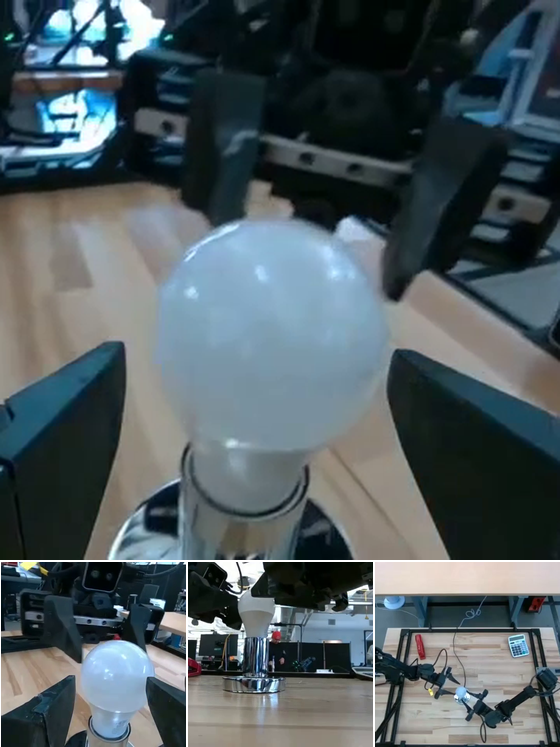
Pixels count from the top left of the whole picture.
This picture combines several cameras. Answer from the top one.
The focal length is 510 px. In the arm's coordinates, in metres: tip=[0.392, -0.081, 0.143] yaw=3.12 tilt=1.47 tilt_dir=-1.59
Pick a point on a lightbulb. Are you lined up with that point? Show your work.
Lightbulb: pixel (272, 343)
Where the gripper would land if lowered straight down: (259, 372)
Error right in the picture ≈ 0.001 m
Error up in the picture ≈ -0.014 m, after correcting for the viewing angle (in raw pixels, the point is above the landing spot)
Picture right, in the arm's axes = (cos(yaw), sin(yaw)) = (cos(3.12), sin(3.12)) = (-1.000, 0.022)
Picture up, in the arm's axes = (-sin(yaw), cos(yaw)) = (-0.022, -1.000)
Move = error right × picture right + error up × picture up = 0.001 × (-1.000, 0.022) + (-0.014) × (-0.022, -1.000) = (-0.001, 0.014) m
Goal = tip + move = (0.392, -0.081) + (-0.001, 0.014) = (0.391, -0.067) m
Distance to move = √((-0.001)² + 0.014²) = 0.014 m
Lined up (within 0.02 m)? 0.014 < 0.02, so yes
